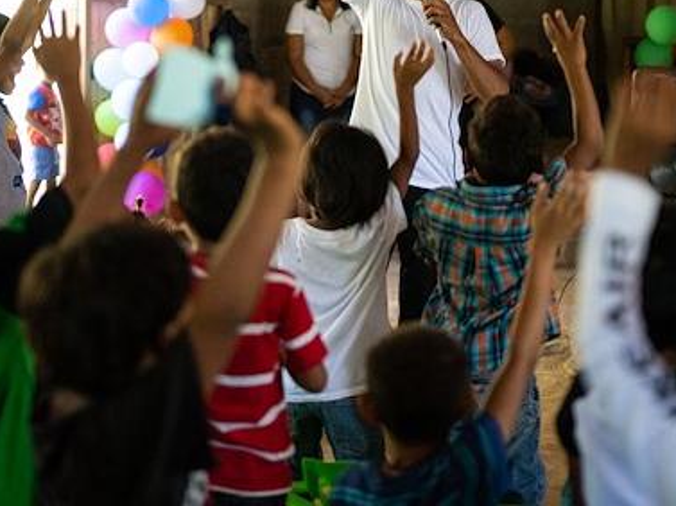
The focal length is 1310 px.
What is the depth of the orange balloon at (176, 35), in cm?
543.4
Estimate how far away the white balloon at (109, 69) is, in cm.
537.1
